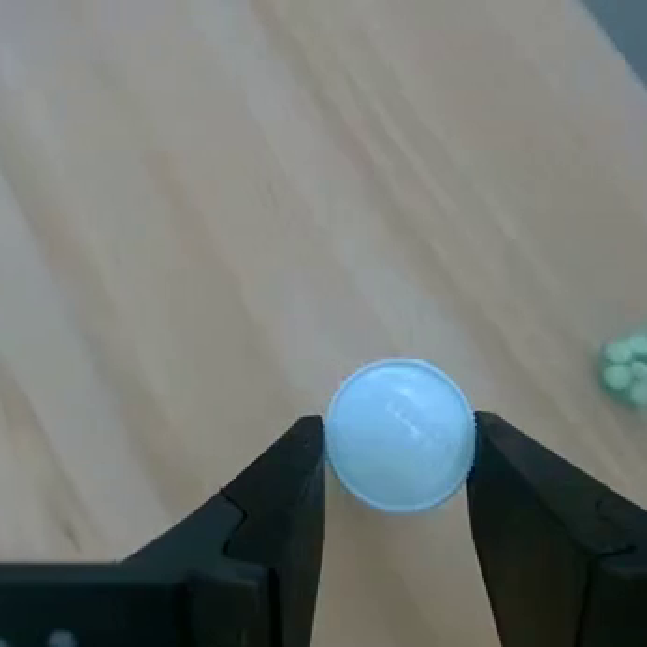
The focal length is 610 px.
The real-world width of the white cap at (402,417) is close to 1.0 inches.
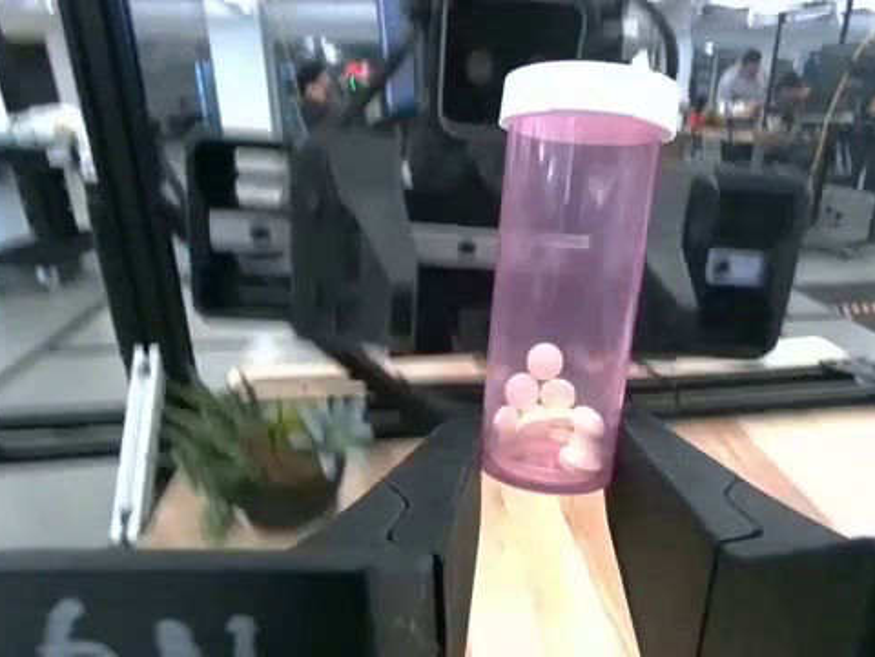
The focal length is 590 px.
The real-world width of the pink bottle at (587,110) is close to 0.9 inches.
